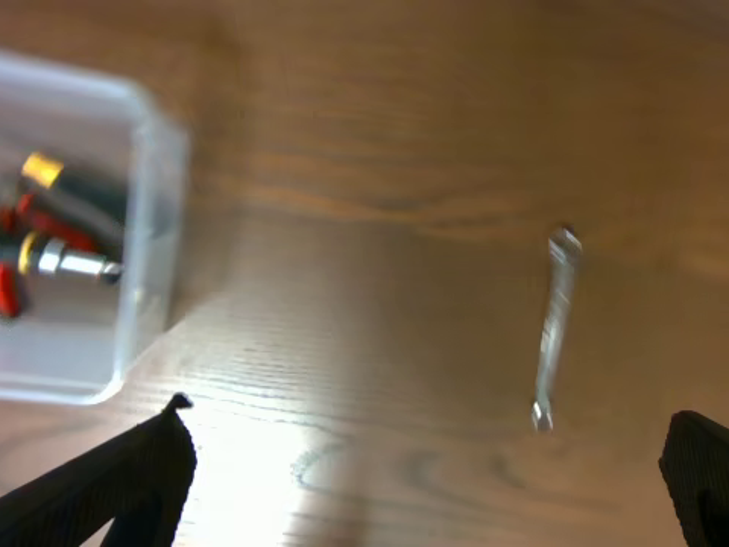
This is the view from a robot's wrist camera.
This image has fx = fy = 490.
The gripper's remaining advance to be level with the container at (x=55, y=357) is 24.0 cm.
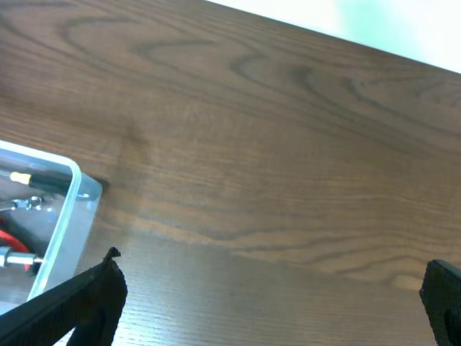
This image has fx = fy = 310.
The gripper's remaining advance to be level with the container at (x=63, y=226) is 17.5 cm.
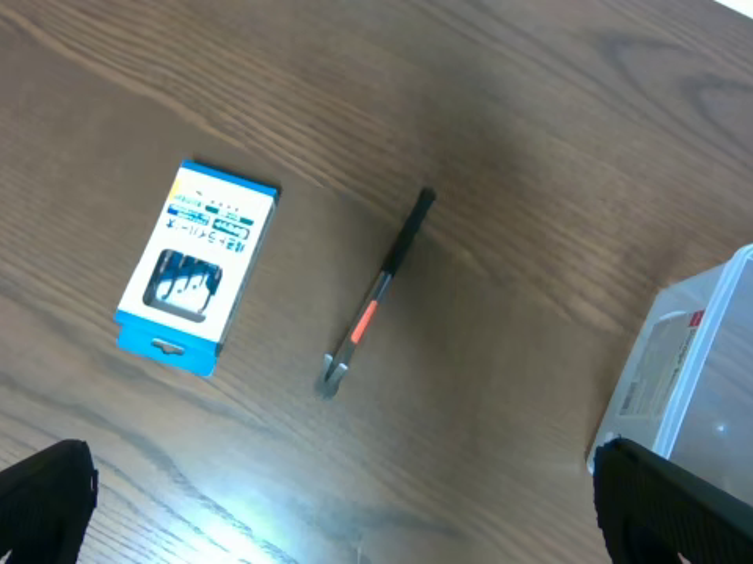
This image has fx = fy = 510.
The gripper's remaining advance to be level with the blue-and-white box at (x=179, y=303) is 25.9 cm.
